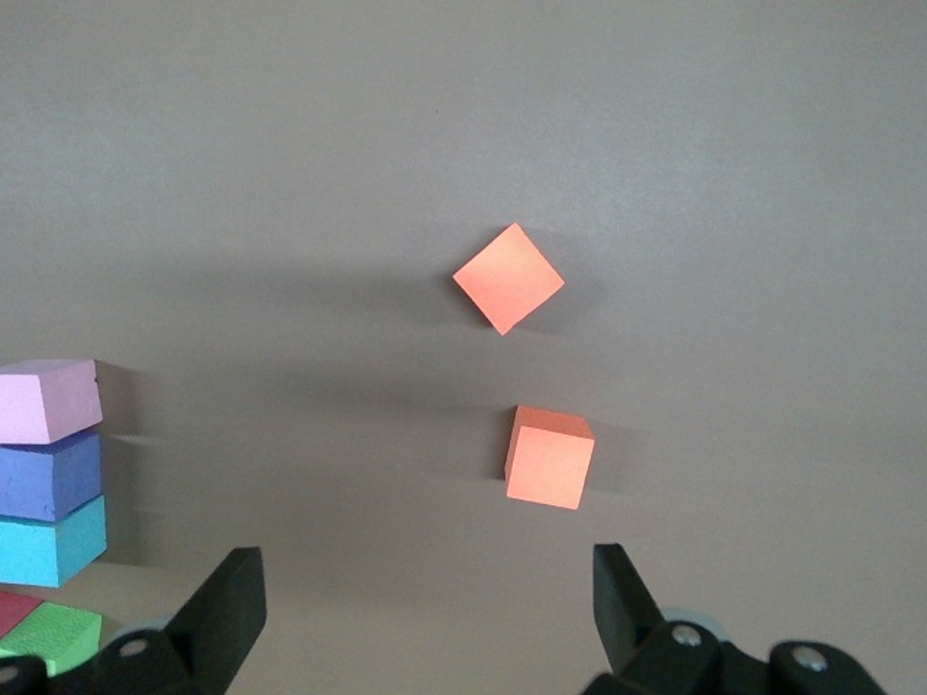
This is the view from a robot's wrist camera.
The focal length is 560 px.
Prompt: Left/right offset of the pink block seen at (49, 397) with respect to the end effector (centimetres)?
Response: left by 33.0 centimetres

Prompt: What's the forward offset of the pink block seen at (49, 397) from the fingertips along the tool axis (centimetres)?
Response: 29.7 centimetres

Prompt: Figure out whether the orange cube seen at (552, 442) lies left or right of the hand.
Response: right

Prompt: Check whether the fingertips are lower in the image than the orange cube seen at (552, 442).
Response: yes

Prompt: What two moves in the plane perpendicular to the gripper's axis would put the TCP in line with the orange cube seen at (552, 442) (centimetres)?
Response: right by 8.1 centimetres; down by 4.5 centimetres

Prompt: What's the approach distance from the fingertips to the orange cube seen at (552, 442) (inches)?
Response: 10.8 inches

